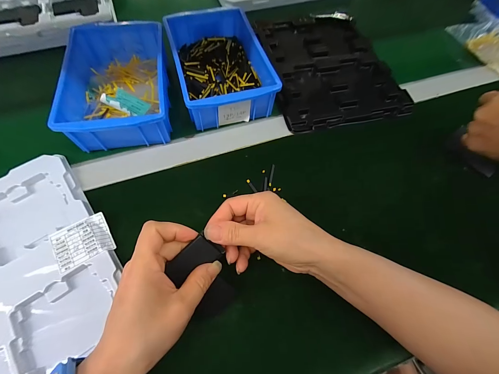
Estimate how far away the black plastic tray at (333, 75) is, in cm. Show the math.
Edge pixels: (282, 115), (408, 93)
Physical size ≈ 23.4 cm
Apparent size = √((408 - 282)² + (115 - 93)²) = 128 px
Focal length ≈ 240 px
Distance from the camera = focal length · physical size / apparent size = 240 · 23.4 / 128 = 43.9 cm
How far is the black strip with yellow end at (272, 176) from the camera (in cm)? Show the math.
Edge pixels: (273, 164), (269, 186)
Physical size ≈ 3.1 cm
Apparent size = √((273 - 269)² + (186 - 164)²) = 22 px
Distance from the camera = focal length · physical size / apparent size = 240 · 3.1 / 22 = 33.8 cm
